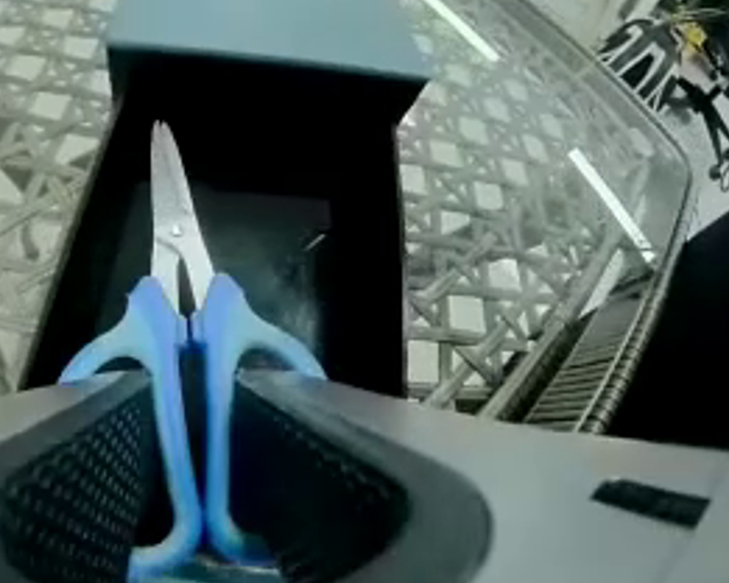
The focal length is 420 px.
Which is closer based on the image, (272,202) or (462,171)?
(272,202)

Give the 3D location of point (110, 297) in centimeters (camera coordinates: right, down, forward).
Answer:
(-12.1, 0.9, 18.5)

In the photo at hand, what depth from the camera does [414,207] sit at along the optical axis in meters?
0.267

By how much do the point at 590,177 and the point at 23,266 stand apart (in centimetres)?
40.8

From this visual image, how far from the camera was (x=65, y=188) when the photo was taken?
7.15 inches

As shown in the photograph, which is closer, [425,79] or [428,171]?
[425,79]

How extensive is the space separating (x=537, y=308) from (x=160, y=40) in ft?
0.857

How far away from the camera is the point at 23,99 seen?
179mm

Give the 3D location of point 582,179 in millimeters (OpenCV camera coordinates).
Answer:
(179, -79, 344)

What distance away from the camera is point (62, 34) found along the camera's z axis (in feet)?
0.661

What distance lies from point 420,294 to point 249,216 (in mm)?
105

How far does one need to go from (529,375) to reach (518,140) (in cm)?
17.6

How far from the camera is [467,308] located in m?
0.260

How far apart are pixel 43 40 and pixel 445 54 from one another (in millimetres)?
326

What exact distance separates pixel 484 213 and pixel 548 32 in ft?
0.863

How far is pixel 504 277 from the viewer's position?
278 mm

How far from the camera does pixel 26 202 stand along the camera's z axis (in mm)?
170

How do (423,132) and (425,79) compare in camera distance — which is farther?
(423,132)

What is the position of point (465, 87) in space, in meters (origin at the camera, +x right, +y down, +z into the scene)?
(0.090, -0.157, 0.328)

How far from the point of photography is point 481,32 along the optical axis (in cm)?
36.9

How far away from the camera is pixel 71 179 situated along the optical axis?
0.603 feet
